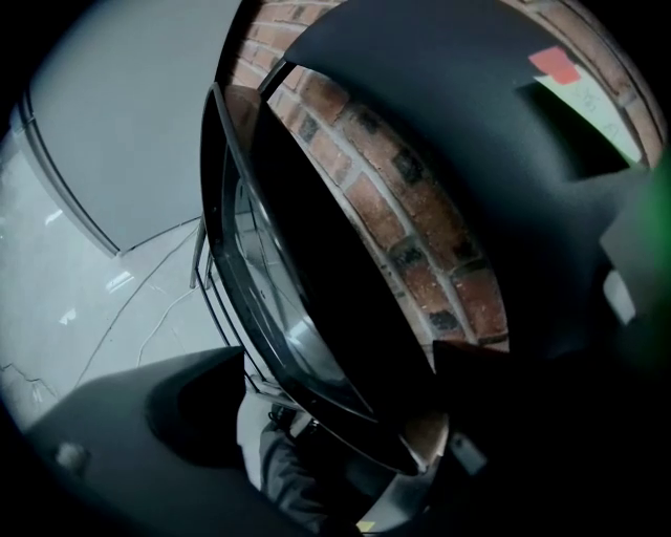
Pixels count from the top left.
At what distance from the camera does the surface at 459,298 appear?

0.175 meters

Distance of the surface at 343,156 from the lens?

0.191 meters

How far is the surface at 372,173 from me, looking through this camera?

0.180 meters

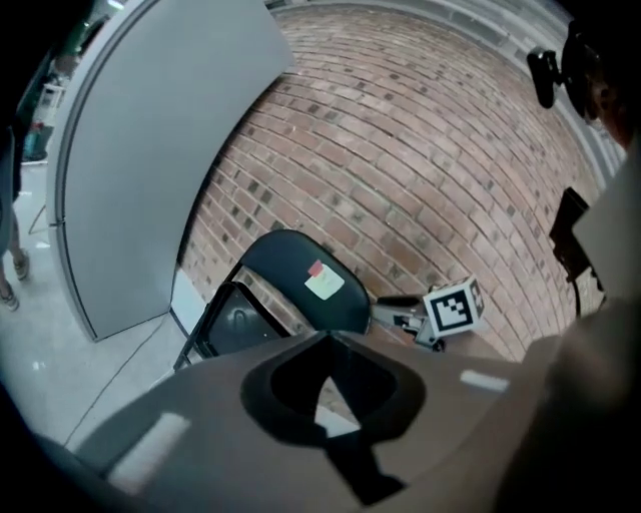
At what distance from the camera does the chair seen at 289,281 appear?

0.418 meters

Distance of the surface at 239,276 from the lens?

0.539 meters

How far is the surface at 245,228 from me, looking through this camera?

0.508 meters

